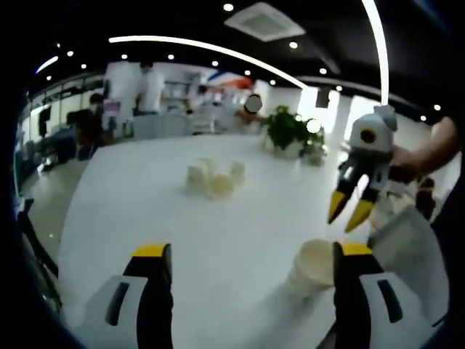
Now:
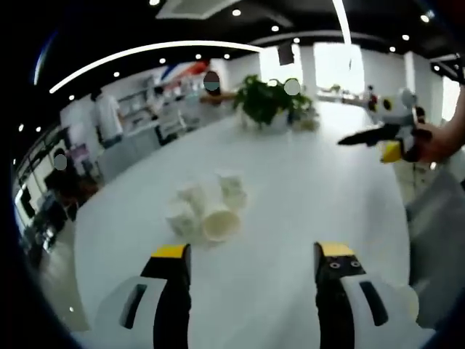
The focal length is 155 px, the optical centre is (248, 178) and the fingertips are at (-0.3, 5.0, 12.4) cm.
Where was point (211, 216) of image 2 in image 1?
[218, 177]
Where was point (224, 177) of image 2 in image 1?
[235, 162]
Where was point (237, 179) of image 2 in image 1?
[243, 167]
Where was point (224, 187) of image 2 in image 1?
[232, 169]
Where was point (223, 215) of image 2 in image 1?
[226, 180]
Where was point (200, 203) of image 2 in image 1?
[213, 170]
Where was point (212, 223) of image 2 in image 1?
[217, 184]
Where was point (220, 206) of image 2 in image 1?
[227, 175]
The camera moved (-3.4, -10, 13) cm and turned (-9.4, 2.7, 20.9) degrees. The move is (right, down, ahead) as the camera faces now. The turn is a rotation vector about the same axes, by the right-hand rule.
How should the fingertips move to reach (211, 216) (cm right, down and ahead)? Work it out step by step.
Match in image 1: (218, 177)
Lens distortion: small
Corrected for the turn = (218, 177) rotated by (9.4, -2.7, -20.9) degrees = (207, 164)
Disparity in y = 164 − 216 = -52 px
Pixels from centre = 164 − 178 = -14 px
Depth = (focal length × move down − pixels from centre × move ahead) ÷ disparity = (155 × (-10) − (-14) × 13) ÷ (-52) = (-1550 − (-182)) ÷ (-52) = -1368 ÷ (-52) = 26.3 cm
Right of the camera ≈ -6.6 cm
Down from the camera ≈ 6.7 cm
Offset = (right, down, depth) − fingertips = (-6.6, 6.7, 26.3) − (-0.3, 5.0, 12.4) = (-6.3, 1.7, 13.9) cm
Would the fingertips close on that exact spot? no
